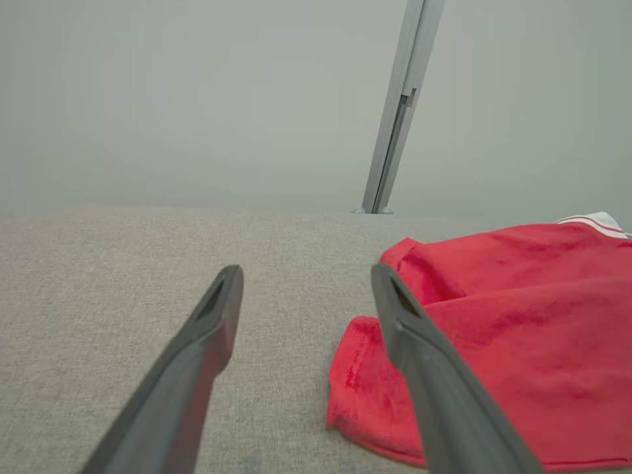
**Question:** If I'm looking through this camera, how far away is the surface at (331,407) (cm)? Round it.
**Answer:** 17 centimeters

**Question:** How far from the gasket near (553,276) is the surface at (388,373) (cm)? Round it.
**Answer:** No gasket in this image

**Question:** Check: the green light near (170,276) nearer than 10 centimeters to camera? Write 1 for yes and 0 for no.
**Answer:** Not visible

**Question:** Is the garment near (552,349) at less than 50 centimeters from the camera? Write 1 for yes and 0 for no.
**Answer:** 1

